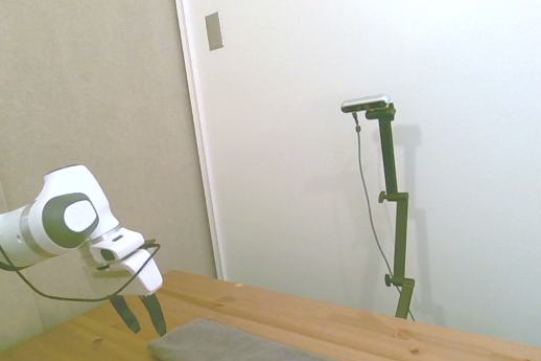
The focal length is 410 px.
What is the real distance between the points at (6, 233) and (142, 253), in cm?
20.7
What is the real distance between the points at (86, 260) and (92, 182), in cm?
13.6
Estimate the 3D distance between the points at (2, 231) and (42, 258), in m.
0.070
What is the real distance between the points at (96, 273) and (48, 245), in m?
0.188
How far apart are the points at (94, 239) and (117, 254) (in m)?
0.065
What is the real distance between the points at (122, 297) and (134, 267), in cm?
15.7
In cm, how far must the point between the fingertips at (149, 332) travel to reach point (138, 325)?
4.1
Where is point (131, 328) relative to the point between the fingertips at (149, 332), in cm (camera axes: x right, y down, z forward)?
-4.0, -0.4, 1.6
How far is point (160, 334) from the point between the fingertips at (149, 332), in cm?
5.0
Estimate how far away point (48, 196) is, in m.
0.627
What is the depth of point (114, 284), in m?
0.758
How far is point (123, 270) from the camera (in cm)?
72.0
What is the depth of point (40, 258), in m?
0.644
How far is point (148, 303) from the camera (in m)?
0.734
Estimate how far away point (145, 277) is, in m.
0.690
